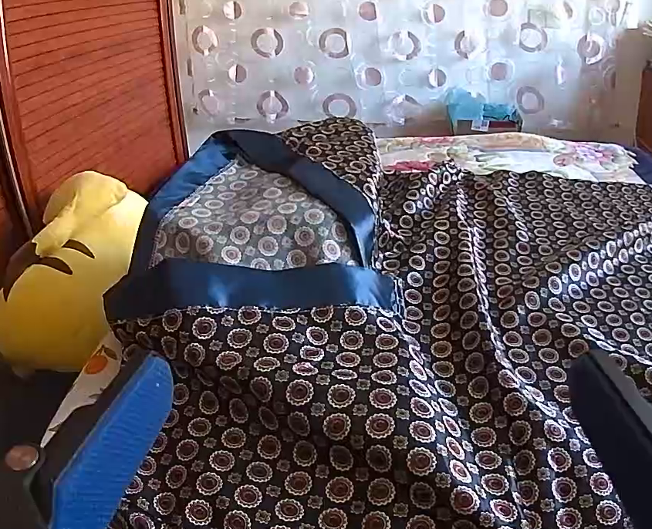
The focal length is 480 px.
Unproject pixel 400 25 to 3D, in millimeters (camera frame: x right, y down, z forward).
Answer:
(321, -1064, 1923)

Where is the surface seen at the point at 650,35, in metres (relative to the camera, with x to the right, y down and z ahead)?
(1.499, -1.050, 1.654)

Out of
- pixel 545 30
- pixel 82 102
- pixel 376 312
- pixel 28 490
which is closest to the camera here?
pixel 28 490

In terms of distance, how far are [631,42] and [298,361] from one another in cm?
236.1

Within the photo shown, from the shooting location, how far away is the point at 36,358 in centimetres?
56.3

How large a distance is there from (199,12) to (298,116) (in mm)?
708

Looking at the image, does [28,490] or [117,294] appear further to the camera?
[117,294]

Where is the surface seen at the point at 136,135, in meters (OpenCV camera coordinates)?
(-0.484, -0.316, 1.110)

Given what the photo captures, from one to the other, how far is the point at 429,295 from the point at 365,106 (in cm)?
190.5

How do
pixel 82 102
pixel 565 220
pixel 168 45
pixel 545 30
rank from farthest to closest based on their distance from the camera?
1. pixel 545 30
2. pixel 168 45
3. pixel 82 102
4. pixel 565 220

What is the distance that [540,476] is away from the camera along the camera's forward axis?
22.7 cm

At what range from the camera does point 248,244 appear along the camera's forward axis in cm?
36.1

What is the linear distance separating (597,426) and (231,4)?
2.28 m

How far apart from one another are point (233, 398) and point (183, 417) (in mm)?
36

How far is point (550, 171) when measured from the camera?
4.144ft

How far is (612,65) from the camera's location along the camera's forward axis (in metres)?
1.83

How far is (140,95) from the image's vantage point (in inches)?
43.69

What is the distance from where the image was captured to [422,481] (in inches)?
8.55

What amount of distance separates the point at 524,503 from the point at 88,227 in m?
0.66

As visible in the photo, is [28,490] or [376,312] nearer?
[28,490]

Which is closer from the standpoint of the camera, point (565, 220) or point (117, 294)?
point (117, 294)

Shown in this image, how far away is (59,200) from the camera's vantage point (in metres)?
0.73

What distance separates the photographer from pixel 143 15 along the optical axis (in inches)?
41.43
